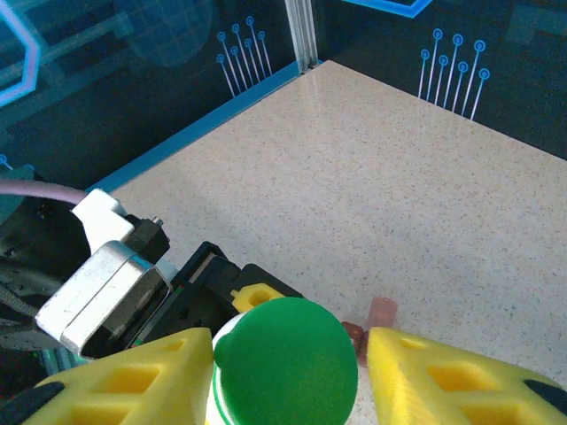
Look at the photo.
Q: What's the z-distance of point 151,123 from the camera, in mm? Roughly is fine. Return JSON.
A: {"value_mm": 723}
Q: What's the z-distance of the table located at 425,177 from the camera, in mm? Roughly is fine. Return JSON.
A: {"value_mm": 541}
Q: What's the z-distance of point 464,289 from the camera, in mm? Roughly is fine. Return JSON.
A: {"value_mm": 423}
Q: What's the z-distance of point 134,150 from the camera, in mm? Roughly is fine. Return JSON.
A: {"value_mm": 731}
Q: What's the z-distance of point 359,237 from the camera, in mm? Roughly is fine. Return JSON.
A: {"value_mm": 498}
